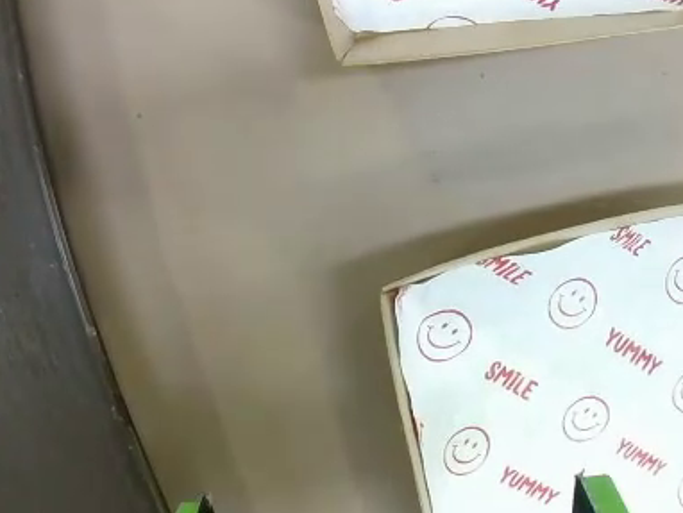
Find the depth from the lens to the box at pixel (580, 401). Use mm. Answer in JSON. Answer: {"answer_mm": 213}
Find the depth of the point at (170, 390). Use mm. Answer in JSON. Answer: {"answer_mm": 205}
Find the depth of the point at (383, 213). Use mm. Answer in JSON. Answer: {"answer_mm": 198}
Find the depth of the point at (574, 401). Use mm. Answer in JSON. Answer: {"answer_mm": 212}
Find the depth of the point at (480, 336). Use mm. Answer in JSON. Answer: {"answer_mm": 206}
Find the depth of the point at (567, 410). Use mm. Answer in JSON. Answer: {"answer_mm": 213}
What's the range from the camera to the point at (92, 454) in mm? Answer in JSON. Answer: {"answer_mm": 204}
